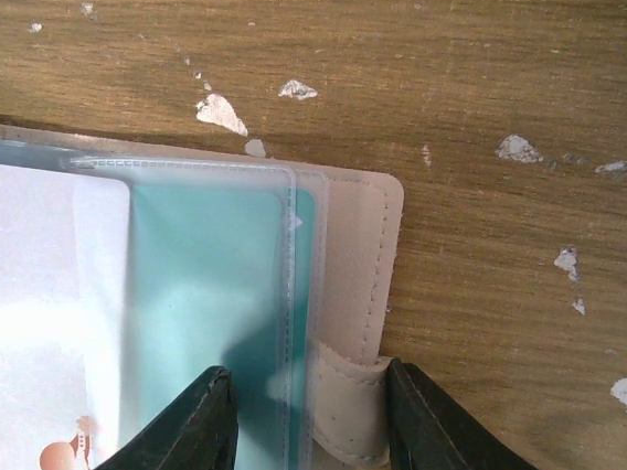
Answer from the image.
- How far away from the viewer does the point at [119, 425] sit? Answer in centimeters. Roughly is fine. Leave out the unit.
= 10
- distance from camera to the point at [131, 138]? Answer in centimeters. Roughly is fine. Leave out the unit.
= 11
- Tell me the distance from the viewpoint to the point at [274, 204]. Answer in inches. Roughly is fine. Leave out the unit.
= 4
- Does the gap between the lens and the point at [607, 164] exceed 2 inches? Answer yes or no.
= Yes.
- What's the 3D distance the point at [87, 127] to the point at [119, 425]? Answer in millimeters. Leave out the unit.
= 75
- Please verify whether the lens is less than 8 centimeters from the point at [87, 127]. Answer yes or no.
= No.
